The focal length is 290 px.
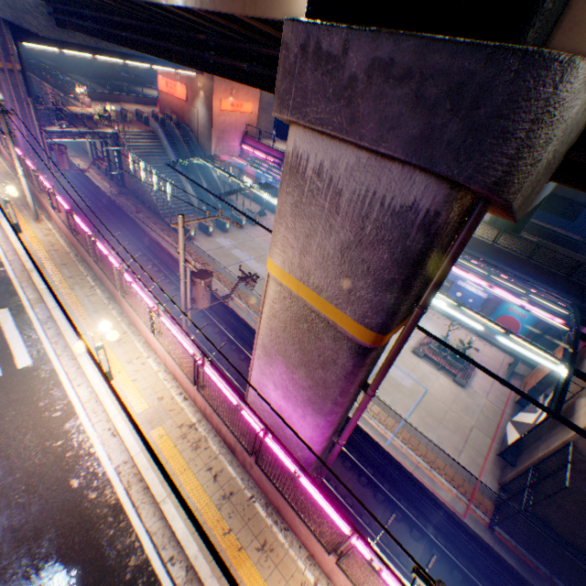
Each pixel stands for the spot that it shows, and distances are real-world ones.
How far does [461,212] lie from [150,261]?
26929 mm

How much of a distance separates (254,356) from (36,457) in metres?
6.02

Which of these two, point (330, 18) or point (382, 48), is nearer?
point (382, 48)

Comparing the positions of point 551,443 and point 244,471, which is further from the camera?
point 551,443

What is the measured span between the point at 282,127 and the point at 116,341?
42033 mm

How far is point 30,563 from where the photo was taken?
19.5ft

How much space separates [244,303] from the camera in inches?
885

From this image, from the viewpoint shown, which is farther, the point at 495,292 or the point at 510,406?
the point at 510,406

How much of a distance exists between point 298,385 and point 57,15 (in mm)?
29553

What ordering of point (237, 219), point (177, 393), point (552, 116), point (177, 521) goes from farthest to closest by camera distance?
1. point (237, 219)
2. point (177, 393)
3. point (177, 521)
4. point (552, 116)

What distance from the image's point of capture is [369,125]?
4.15 m

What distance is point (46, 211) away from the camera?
16016 millimetres

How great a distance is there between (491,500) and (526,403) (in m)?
6.93

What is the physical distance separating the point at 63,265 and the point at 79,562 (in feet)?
36.7

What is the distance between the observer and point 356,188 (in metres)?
4.68

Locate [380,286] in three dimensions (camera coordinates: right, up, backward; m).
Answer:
(1.49, 0.12, -4.99)

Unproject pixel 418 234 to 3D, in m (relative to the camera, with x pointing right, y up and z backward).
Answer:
(1.85, 0.85, -4.30)

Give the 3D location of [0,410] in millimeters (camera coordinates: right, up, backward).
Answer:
(-8027, -3228, -8039)

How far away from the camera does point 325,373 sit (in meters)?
6.82

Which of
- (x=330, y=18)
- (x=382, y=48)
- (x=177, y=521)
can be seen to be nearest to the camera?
(x=382, y=48)

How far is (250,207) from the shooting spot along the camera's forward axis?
122ft

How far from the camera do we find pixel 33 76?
46.1 m

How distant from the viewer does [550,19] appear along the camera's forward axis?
3039 mm
